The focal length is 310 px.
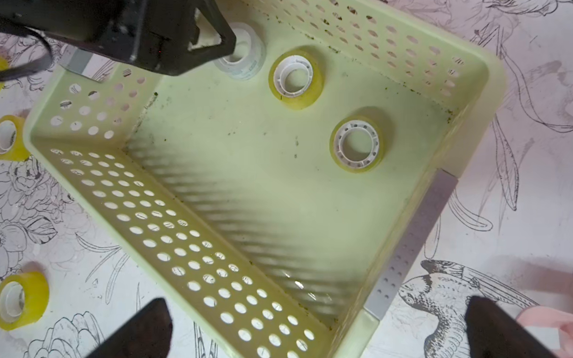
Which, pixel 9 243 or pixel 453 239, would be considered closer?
pixel 453 239

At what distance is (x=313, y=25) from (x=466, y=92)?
135 millimetres

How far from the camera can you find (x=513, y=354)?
0.075m

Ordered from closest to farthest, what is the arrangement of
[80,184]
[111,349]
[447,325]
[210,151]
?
[111,349] → [447,325] → [80,184] → [210,151]

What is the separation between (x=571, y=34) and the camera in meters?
0.201

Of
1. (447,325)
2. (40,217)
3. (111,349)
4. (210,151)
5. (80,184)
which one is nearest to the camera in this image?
(111,349)

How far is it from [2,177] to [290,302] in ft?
1.234

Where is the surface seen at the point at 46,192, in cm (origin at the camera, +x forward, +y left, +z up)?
(37.7, 26.1, -1.1)

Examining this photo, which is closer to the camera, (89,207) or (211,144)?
(89,207)

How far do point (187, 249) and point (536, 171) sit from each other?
0.264 m

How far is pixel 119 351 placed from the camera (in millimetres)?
84

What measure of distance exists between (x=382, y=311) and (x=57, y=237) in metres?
0.353

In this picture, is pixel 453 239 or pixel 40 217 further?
pixel 40 217

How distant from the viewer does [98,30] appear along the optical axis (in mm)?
174

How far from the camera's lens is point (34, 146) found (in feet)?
0.879

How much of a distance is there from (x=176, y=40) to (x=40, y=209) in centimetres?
29.7

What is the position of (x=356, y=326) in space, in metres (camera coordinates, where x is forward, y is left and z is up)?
(0.165, -0.037, -0.070)

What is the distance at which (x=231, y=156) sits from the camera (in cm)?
29.4

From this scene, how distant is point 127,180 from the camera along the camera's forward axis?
29.7 cm

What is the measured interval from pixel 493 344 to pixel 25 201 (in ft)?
1.517

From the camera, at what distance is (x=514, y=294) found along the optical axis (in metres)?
0.209

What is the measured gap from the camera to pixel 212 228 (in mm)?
296

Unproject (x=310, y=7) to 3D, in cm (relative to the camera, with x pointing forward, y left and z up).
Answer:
(22.5, -1.9, 12.4)
